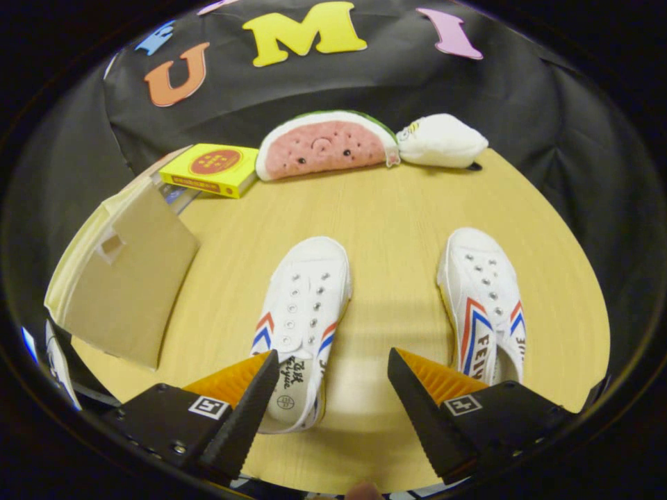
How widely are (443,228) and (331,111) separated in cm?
33.0

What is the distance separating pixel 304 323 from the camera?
17.0 centimetres

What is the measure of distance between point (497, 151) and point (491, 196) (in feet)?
1.489

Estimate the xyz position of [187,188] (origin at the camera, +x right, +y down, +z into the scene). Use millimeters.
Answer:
(-364, -178, 453)

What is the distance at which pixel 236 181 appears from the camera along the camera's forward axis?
1.360ft

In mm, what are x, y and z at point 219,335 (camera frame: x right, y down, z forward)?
(-128, 109, 210)

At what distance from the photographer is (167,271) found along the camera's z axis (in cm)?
25.8

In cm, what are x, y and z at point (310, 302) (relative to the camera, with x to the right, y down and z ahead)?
(-1.9, 5.1, 18.5)

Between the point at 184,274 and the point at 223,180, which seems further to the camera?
the point at 223,180

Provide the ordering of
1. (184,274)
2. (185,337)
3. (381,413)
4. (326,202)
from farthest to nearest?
(326,202) > (184,274) > (185,337) > (381,413)

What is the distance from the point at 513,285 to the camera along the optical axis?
16.2 cm

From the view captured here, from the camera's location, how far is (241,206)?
411 millimetres

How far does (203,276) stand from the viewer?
28.8 cm

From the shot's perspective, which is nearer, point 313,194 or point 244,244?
point 244,244

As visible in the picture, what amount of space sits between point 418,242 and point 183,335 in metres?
0.332

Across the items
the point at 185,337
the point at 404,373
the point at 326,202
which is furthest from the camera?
the point at 326,202

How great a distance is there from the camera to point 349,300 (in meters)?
0.223

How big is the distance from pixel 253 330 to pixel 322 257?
4.51 inches

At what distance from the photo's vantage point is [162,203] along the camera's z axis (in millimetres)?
254

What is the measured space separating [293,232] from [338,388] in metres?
0.244

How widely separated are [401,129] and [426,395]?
0.718m

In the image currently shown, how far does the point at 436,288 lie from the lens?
217 mm

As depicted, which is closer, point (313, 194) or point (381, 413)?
point (381, 413)
